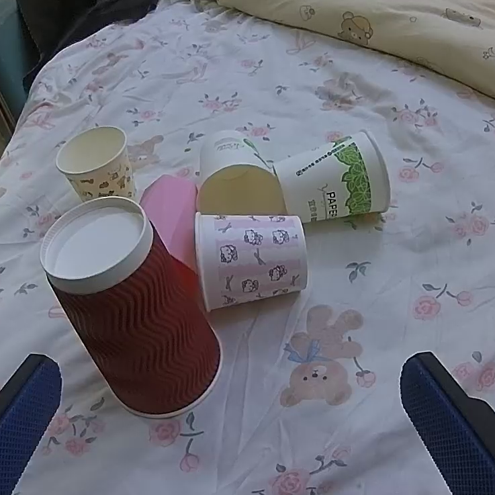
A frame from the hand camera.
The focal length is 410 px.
Someone ordered these by distance from the lens, farthest first: the red ribbed paper cup seen at <140, 324>, then the cream patterned cup seen at <100, 164>. Is that wrong or correct? -> Wrong.
Trimming the image from the top edge downward, which of the white cup seen at <238, 179> or the pink kitty-print cup seen at <251, 260> stays visible longer? -> The pink kitty-print cup.
Taking error as where the robot ended minus where it should be, in image x increasing rightward: if it should be at the white cup seen at <238, 179> but ended at the green-printed cup seen at <335, 186>, is the error negative or positive? -> Positive.
Taking x to grow rightward, would the offset dx = x_object - x_centre for the green-printed cup seen at <335, 186> be negative or positive? -> Positive.
Is the cream patterned cup seen at <100, 164> more or less of a hazard to an arm working on the right side of the view than to one on the left? -> Less.
Suppose the wrist-camera picture is spun 180 degrees. Of the white cup seen at <238, 179> or the red ribbed paper cup seen at <140, 324>, which ends up closer to the image's top? -> The red ribbed paper cup.
